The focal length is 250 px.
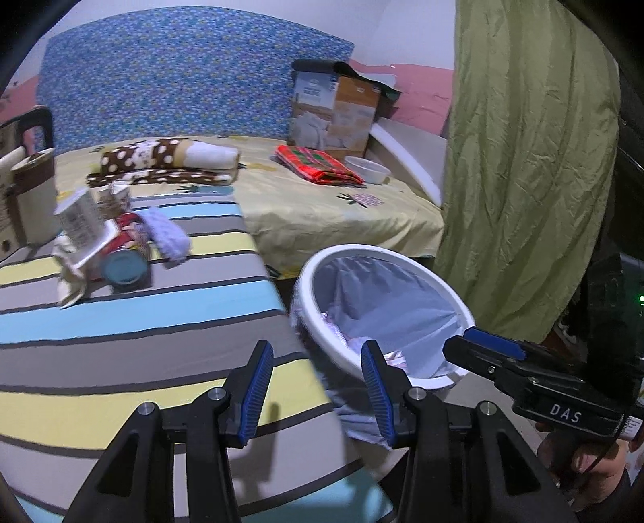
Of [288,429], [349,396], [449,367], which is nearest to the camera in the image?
[288,429]

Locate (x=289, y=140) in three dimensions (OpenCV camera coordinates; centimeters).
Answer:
(-18.1, -85.9, 131.9)

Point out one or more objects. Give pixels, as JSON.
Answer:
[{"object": "blue patterned upright mattress", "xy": [173, 77]}]

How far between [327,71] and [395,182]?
660mm

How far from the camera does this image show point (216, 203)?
14.88 inches

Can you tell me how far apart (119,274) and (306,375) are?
0.201 meters

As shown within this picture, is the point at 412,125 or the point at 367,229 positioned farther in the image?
the point at 412,125

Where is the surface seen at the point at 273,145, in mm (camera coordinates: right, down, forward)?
(-250, -755, 1197)

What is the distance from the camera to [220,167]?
618 mm

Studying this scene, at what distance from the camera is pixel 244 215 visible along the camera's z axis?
0.539m

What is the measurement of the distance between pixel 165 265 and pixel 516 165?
1079mm

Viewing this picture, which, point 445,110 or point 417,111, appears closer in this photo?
point 445,110

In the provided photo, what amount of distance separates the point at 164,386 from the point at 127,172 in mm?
709

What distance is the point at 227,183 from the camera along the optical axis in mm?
641

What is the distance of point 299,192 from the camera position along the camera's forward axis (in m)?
0.708

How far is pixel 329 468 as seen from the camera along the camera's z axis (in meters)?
0.134

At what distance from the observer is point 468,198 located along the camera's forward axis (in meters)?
0.834

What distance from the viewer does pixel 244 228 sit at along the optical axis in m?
0.342
